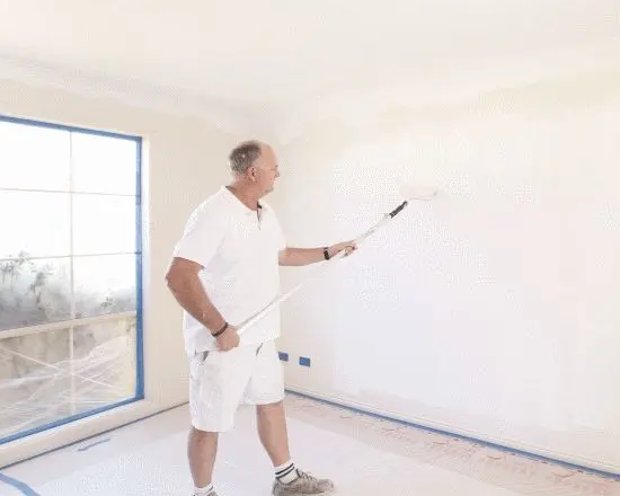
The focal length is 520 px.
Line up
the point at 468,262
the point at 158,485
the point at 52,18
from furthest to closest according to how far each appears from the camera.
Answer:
the point at 468,262 > the point at 158,485 > the point at 52,18

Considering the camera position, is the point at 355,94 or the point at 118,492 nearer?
the point at 118,492

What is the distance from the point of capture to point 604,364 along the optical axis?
242cm

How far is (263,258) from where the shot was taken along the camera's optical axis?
2043 millimetres

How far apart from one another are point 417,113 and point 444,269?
3.00 ft

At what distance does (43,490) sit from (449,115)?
8.95ft

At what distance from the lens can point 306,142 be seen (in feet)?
11.7

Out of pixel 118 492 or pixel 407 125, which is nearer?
pixel 118 492

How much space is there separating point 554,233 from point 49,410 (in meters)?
3.05

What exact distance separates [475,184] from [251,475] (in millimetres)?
1861

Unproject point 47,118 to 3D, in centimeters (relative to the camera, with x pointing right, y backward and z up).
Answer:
(-137, -275, 68)

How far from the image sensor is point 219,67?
264cm

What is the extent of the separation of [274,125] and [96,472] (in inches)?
95.2

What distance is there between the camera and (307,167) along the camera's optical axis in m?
3.57

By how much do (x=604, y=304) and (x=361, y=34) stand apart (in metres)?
1.66

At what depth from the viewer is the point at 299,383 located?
373 centimetres

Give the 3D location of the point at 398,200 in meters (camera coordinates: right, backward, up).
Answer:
(0.53, -3.09, 0.29)

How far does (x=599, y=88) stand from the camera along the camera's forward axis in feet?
7.81

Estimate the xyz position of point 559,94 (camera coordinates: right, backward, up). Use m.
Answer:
(1.21, -2.49, 0.74)

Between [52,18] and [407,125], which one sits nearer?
[52,18]

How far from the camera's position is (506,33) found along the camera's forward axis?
2.19m

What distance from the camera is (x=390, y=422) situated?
124 inches

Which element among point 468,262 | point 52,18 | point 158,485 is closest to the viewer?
point 52,18
